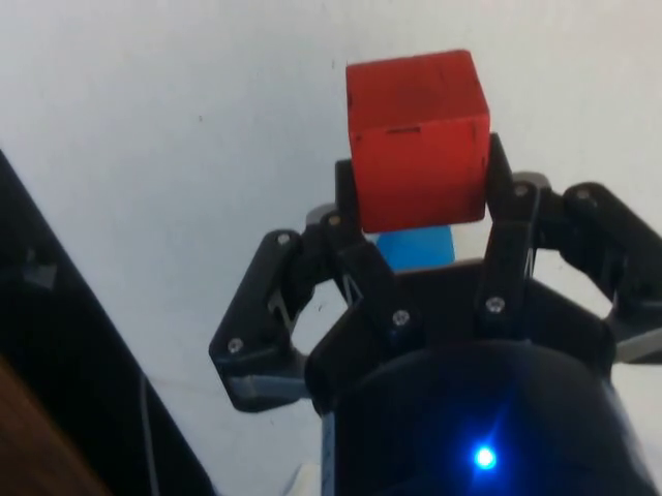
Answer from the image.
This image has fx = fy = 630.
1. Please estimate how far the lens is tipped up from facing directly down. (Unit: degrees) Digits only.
40
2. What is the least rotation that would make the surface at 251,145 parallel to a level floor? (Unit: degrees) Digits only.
0
